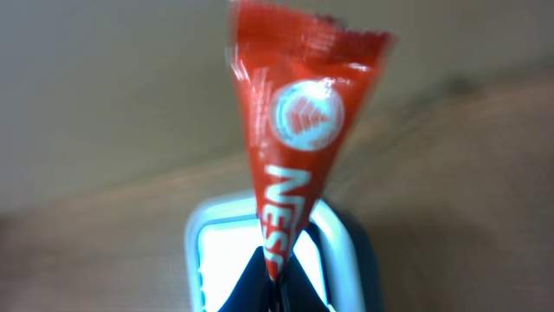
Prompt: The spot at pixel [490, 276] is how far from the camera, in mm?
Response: 148mm

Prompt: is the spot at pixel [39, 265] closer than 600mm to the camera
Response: yep

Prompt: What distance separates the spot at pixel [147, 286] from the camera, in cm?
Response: 27.7cm

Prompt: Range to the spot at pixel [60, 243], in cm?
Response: 40.2cm

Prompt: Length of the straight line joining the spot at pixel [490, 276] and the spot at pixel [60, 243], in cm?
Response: 49.9cm

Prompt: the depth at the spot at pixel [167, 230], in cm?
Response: 29.4cm

